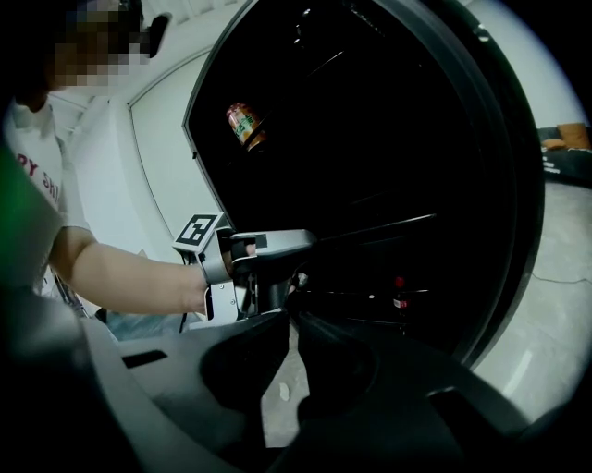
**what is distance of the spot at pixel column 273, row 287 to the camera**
around 18.4 centimeters

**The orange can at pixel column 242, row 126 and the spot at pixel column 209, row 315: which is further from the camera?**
the orange can at pixel column 242, row 126

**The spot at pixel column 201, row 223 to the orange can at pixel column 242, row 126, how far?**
around 21.4 centimeters

